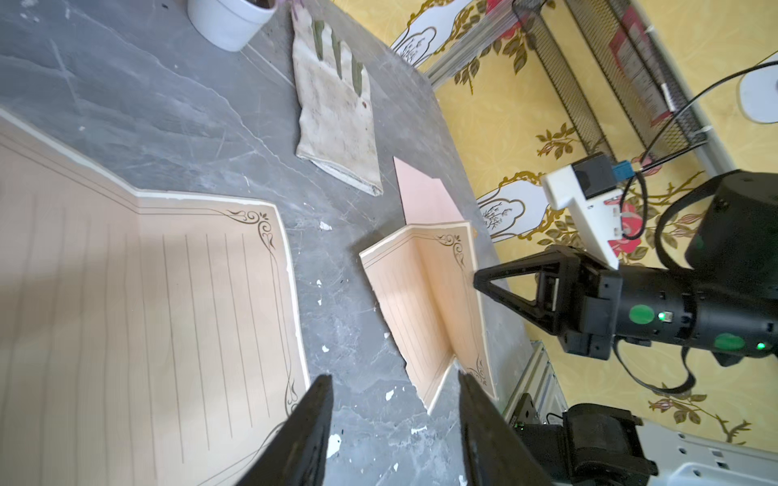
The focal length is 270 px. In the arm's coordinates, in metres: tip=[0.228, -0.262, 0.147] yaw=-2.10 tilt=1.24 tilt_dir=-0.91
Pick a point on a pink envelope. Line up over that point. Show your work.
Pink envelope: at (428, 203)
Where the gripper would land: (232, 409)
Gap right in the image ≈ 0.233 m
Gap up in the image ≈ 0.299 m
Image right, in the arm's axes = (cos(yaw), sin(yaw)) = (cos(-2.10), sin(-2.10)) = (-0.505, -0.863)
Image up, in the arm's axes = (-sin(yaw), cos(yaw)) = (0.863, -0.505)
Move = gap right · image right + gap up · image up = 0.233 · (-0.505, -0.863) + 0.299 · (0.863, -0.505) = (0.140, -0.352) m
Target = tip + move = (0.228, -0.262) + (0.140, -0.352) = (0.368, -0.614) m
Length of the move = √(0.140² + (-0.352)²) = 0.379 m
Already lined up (within 0.02 m)? 0.379 ≥ 0.02, so no
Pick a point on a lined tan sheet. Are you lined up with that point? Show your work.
Lined tan sheet: at (419, 264)
Where the gripper would land: (232, 409)
Gap right in the image ≈ 0.150 m
Gap up in the image ≈ 0.141 m
Image right, in the arm's axes = (cos(yaw), sin(yaw)) = (cos(-2.10), sin(-2.10)) = (-0.505, -0.863)
Image up, in the arm's axes = (-sin(yaw), cos(yaw)) = (0.863, -0.505)
Move = gap right · image right + gap up · image up = 0.150 · (-0.505, -0.863) + 0.141 · (0.863, -0.505) = (0.046, -0.201) m
Target = tip + move = (0.228, -0.262) + (0.046, -0.201) = (0.274, -0.463) m
Length of the move = √(0.046² + (-0.201)²) = 0.206 m
Lined up (within 0.02 m)? 0.206 ≥ 0.02, so no
